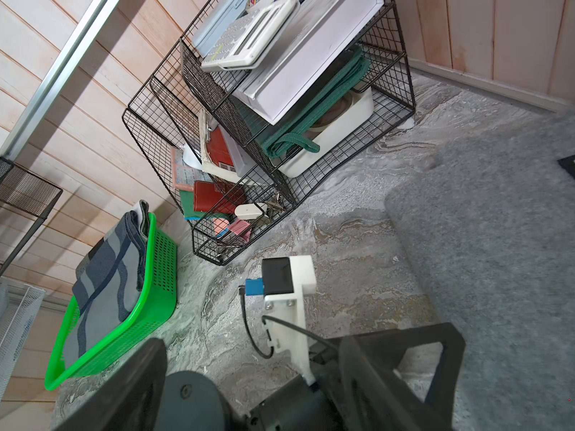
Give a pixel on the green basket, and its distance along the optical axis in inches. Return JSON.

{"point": [156, 283], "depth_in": 18}

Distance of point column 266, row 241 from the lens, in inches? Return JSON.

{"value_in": 17}

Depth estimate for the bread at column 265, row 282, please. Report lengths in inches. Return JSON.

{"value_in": null}

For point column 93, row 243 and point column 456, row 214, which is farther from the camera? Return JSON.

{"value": "point column 93, row 243"}

